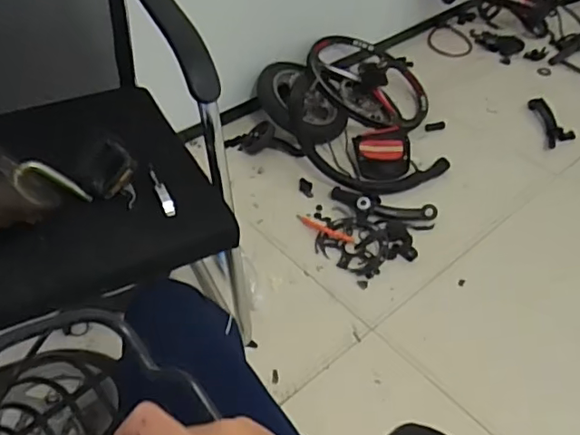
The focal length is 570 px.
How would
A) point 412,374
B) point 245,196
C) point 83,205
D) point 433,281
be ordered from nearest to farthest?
point 83,205, point 412,374, point 433,281, point 245,196

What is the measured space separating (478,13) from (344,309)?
154.6 centimetres

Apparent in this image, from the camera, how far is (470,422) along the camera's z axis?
1.111 meters

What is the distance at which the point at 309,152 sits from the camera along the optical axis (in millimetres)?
1560

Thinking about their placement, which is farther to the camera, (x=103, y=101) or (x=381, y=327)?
(x=381, y=327)

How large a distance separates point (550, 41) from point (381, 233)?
1262 mm

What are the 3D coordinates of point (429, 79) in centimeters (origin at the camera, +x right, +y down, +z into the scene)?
(46.8, -46.5, 190.8)

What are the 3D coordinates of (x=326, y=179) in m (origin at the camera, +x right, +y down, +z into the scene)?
(0.099, -0.101, 1.529)

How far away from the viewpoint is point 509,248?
1300 mm

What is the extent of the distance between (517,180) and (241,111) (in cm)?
80.4

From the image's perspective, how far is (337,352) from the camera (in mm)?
1185

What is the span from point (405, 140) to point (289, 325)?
0.698m

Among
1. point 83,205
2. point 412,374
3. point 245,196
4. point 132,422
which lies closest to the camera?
point 132,422

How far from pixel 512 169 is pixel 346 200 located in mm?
484

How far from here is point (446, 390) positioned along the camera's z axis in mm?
1154

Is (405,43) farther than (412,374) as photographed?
Yes

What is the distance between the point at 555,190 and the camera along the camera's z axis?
4.791 feet

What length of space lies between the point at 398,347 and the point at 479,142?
2.373ft

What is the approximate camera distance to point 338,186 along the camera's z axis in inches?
59.54

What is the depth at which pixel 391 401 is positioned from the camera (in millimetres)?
1114

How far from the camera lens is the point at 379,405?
43.73 inches

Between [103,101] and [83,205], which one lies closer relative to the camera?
[83,205]

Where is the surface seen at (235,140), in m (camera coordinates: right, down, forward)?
(-0.158, -0.223, 1.631)
